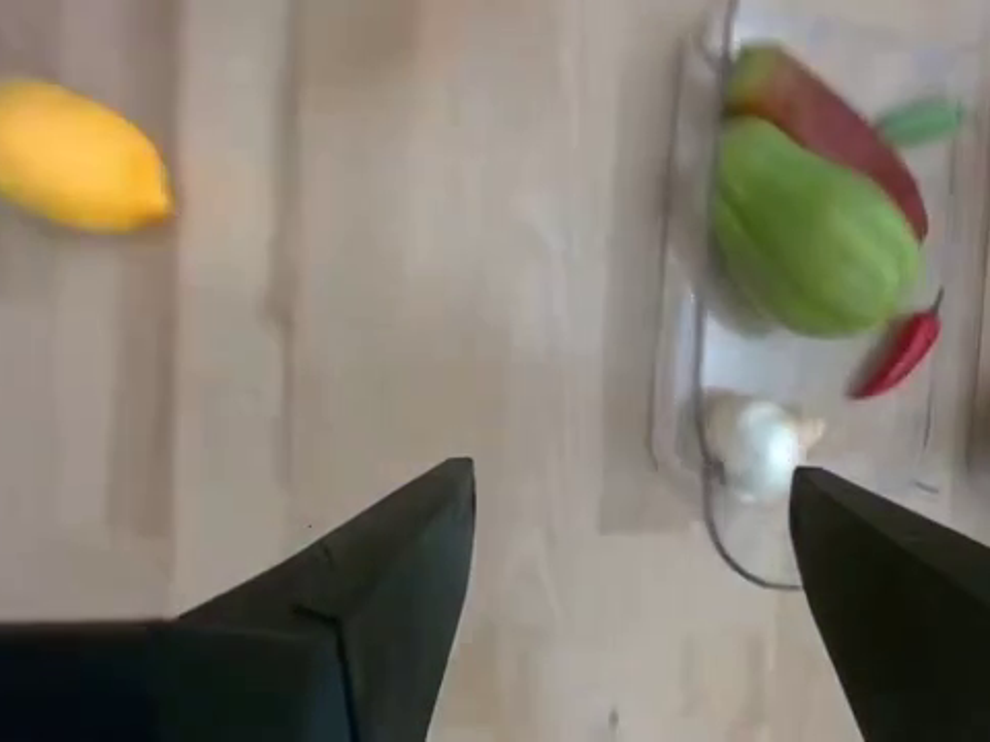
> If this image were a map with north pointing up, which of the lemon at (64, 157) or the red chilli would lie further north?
the lemon
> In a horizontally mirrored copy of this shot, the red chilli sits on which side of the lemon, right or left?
left
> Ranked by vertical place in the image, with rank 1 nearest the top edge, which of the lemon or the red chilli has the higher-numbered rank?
the red chilli
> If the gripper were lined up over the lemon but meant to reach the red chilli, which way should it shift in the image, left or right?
right
